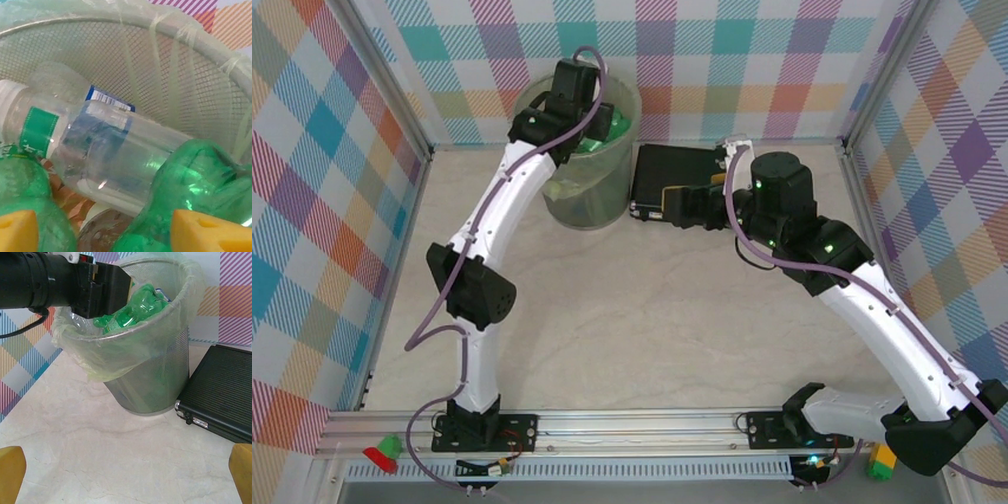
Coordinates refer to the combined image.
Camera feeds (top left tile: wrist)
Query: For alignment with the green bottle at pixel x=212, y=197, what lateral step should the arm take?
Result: 4.4cm right
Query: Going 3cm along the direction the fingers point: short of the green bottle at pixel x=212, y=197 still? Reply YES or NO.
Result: NO
